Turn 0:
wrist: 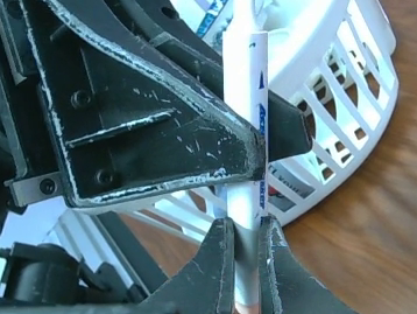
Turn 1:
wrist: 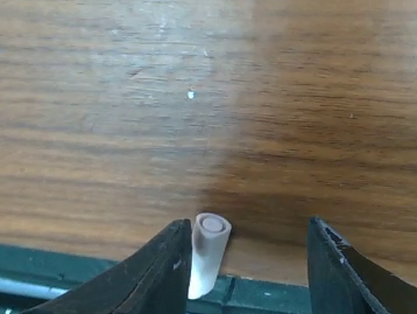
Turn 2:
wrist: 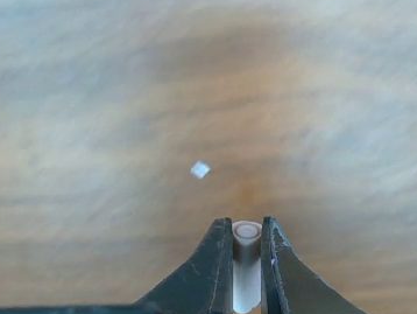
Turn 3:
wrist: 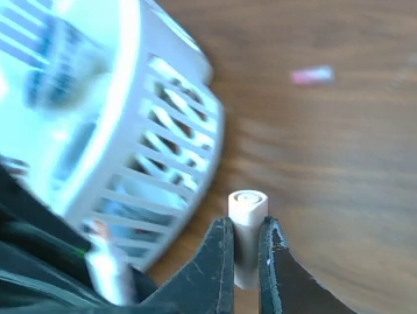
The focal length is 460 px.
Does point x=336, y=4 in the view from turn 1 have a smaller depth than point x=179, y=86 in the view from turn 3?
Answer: yes
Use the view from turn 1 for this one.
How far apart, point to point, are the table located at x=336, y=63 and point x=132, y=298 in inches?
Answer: about 3.1 inches
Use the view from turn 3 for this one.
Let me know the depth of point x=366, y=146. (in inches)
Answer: about 15.0 inches
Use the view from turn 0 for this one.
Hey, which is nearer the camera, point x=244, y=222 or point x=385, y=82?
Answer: point x=244, y=222
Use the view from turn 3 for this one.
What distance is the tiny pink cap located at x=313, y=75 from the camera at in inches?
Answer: about 17.0 inches
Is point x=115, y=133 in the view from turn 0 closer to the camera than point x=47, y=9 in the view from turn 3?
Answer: yes
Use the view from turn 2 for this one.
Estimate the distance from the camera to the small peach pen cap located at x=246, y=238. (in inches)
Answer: about 5.7 inches
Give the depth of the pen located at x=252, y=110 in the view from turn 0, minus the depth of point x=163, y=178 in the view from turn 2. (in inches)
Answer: -1.4 inches
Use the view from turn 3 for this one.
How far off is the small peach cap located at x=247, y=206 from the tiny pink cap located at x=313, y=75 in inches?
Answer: about 12.6 inches
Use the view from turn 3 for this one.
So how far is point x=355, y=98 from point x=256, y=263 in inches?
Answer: about 11.9 inches
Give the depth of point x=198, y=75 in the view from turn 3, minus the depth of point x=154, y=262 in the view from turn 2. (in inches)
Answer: 10.9 inches
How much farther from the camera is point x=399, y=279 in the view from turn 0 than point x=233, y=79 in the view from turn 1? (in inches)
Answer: 7.7 inches
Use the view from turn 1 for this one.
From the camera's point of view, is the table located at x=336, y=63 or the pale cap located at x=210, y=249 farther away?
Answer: the pale cap
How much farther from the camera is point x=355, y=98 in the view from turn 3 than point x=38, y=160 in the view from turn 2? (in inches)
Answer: 9.1 inches
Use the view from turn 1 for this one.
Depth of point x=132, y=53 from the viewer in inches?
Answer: about 5.4 inches
